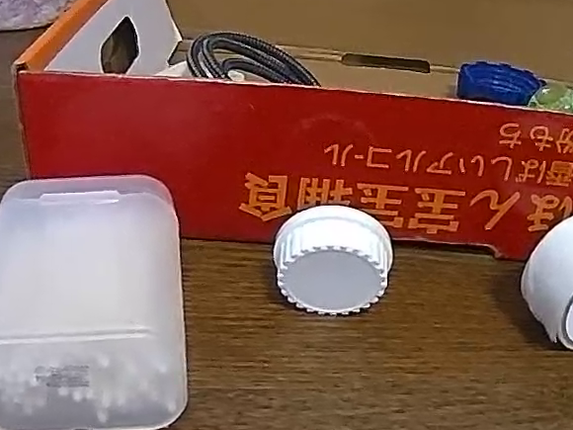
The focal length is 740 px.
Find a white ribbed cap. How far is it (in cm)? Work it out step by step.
Position in the image: (334, 251)
Edge pixels: (274, 260), (391, 260)
Size in the image = 391 - 274 = 117 px
Actual size ≈ 3.9 cm
Distance from the camera = focal length × actual size / size in the image = 740 × 3.9 / 117 = 24.7 cm
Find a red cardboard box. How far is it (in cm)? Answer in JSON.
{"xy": [454, 171], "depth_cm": 27.3}
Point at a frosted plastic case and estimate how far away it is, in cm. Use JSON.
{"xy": [76, 318], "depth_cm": 19.1}
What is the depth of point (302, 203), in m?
0.28
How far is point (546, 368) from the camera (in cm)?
24.9
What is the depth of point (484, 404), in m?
0.23
